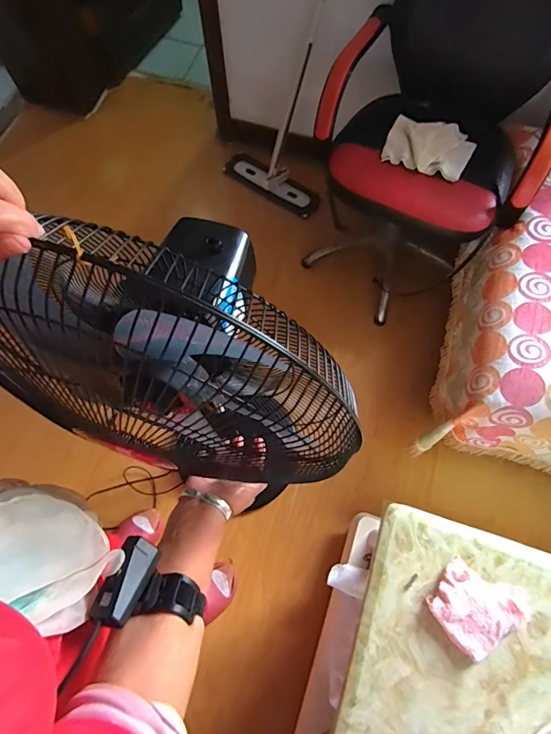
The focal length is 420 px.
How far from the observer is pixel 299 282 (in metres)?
1.52

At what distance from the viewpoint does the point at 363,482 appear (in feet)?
3.89

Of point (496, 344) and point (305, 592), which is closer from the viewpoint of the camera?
point (496, 344)

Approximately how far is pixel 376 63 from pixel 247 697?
1.61m

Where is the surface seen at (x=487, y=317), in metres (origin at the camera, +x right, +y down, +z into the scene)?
(0.513, -0.120, 1.013)

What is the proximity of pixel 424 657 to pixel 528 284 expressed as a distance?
82.0 centimetres

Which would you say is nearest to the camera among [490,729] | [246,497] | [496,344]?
[246,497]

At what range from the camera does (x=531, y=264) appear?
1012 millimetres

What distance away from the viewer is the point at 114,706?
0.957ft

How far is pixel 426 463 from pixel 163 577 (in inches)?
37.14

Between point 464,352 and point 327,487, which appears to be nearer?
point 464,352

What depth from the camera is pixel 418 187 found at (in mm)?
1103

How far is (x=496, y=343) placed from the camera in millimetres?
970

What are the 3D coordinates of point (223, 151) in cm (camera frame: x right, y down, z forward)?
(-21.5, -89.5, 173.6)

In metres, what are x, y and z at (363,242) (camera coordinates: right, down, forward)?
(0.304, -0.428, 1.442)

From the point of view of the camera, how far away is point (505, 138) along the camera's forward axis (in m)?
1.15

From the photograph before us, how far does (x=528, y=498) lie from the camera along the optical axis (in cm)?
119.7

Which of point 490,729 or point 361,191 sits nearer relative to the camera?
point 490,729

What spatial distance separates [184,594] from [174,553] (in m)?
0.05

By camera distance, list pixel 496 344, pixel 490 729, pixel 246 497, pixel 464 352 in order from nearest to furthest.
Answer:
pixel 246 497, pixel 490 729, pixel 496 344, pixel 464 352

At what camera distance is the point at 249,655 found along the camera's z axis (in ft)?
3.46

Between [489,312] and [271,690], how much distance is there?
1048mm

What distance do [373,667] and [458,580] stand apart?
19.6cm
